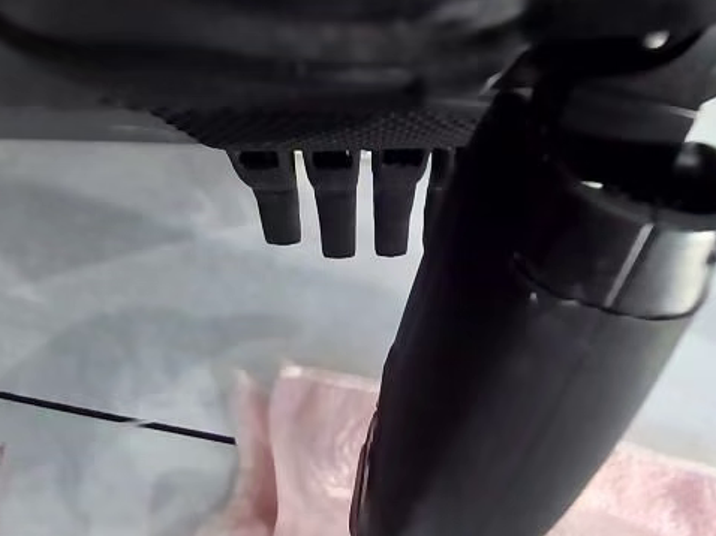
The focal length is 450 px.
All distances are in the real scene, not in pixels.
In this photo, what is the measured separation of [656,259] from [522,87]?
0.086ft

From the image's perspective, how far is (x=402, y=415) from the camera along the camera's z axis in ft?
0.213

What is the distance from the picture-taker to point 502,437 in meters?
0.057

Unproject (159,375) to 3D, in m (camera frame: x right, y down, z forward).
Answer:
(-0.157, 0.087, 0.382)

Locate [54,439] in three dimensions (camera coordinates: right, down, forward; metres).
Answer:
(-0.248, 0.143, 0.401)

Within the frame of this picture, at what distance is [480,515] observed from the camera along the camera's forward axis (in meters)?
0.064

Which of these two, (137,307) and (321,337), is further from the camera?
(137,307)

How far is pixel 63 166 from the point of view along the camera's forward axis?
0.460 metres

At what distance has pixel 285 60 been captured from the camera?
53 mm

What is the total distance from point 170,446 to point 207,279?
0.133 metres

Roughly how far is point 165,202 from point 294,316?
159mm

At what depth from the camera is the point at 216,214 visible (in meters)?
0.396

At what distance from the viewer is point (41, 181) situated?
1.528 ft

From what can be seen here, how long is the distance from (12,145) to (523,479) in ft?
1.885

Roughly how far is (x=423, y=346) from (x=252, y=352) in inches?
12.43

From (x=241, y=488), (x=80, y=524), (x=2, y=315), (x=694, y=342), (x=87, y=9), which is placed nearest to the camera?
(x=87, y=9)

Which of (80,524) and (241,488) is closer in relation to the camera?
(241,488)

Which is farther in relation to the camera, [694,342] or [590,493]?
[694,342]

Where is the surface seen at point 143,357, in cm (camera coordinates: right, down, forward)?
(-17.3, 7.4, 39.0)

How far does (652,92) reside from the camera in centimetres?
5.1

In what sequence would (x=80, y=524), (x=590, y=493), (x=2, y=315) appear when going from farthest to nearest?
(x=2, y=315) > (x=80, y=524) > (x=590, y=493)

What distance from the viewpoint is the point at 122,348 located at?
0.398 metres
